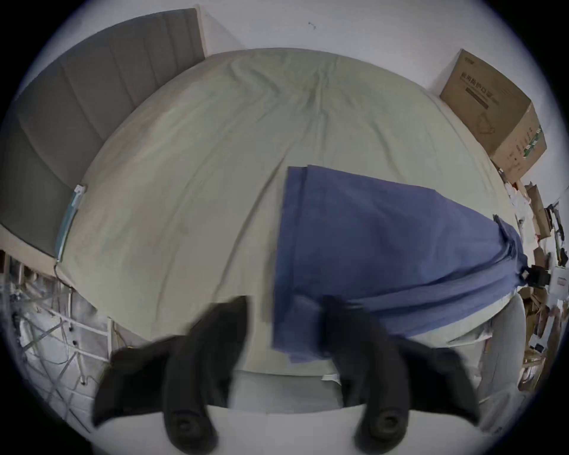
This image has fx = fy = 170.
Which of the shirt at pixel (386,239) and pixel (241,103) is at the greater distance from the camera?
pixel (241,103)
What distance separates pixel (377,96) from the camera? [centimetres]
30.1 centimetres
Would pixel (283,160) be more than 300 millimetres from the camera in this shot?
no
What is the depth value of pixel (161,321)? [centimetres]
11.5 centimetres
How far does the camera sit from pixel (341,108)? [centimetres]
24.7 centimetres
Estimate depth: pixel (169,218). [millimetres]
153 millimetres
